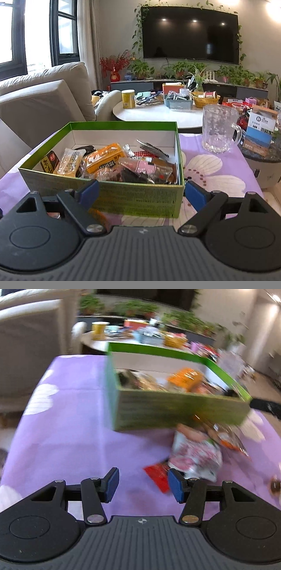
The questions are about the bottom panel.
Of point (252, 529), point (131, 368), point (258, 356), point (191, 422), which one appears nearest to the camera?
point (252, 529)

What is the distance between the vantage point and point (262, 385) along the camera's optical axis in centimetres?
272.4

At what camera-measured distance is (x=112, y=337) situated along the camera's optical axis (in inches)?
36.16

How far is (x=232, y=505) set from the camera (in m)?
0.062

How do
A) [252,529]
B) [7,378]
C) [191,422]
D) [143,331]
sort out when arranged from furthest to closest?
1. [143,331]
2. [7,378]
3. [191,422]
4. [252,529]

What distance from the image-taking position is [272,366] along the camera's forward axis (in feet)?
9.586

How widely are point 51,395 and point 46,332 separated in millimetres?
337

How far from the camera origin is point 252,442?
277mm

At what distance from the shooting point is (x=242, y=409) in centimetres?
26.8

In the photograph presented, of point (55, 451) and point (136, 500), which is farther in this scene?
point (55, 451)

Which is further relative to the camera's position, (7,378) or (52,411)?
(7,378)

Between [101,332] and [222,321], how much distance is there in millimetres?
2840

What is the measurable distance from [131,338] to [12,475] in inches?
42.71

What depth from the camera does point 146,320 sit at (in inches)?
81.49

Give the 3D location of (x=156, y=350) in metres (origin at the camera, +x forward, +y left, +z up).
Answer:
(0.360, -0.038, 0.192)

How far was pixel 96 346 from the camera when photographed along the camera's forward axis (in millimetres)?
776

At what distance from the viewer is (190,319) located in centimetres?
218.6

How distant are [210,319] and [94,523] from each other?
131.49 inches

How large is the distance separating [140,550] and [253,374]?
11.880 feet

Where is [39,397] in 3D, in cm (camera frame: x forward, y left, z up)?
(24.4, 18.1, 5.8)

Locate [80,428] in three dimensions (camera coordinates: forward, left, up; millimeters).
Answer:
(217, 84, 2)

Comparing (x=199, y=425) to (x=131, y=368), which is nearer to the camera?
(x=199, y=425)

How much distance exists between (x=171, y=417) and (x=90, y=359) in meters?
0.290
